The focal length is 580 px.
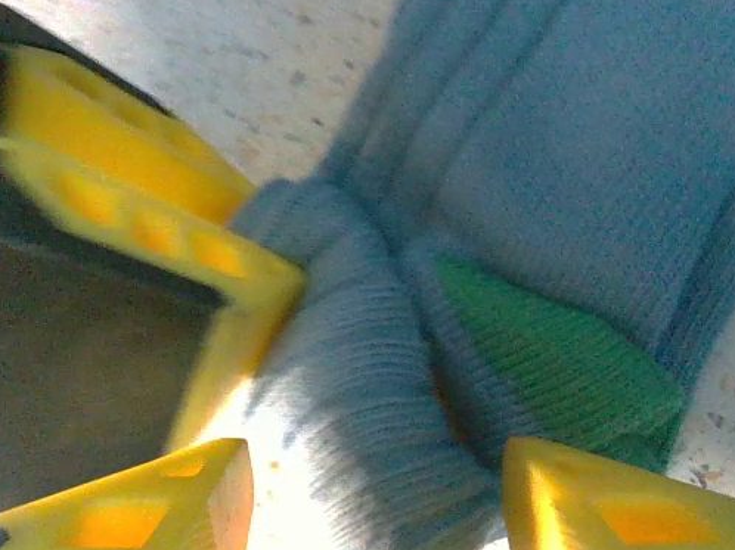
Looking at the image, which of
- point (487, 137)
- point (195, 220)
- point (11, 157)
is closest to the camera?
point (11, 157)

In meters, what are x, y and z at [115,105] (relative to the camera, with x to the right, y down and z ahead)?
(-0.051, -0.034, 0.115)

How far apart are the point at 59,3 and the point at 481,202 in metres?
0.16

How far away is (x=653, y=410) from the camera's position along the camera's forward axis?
10.3 centimetres

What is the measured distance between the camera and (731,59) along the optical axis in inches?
4.03

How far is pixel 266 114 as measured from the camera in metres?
0.15

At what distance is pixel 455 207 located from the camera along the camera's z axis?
125 millimetres

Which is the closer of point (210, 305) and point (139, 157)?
point (210, 305)

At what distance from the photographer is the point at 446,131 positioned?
12.6 centimetres

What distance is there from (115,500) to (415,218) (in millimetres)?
82

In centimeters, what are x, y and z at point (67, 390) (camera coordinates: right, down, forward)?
(-4.3, 1.6, 8.3)

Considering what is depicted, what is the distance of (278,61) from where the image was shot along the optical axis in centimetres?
14.6

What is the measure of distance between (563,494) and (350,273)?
55 millimetres

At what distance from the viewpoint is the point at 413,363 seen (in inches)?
4.24

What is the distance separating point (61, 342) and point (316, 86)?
0.09 metres

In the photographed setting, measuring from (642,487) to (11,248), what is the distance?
0.08 m

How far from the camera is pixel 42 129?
0.10 meters

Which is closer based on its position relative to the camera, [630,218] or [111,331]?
[111,331]

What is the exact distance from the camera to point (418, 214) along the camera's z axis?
130 millimetres

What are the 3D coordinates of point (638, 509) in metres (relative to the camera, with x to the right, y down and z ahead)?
(0.033, 0.029, 0.072)

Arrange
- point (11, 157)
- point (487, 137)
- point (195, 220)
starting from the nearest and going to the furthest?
1. point (11, 157)
2. point (195, 220)
3. point (487, 137)

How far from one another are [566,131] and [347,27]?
0.06 metres

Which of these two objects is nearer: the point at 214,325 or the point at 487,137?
the point at 214,325
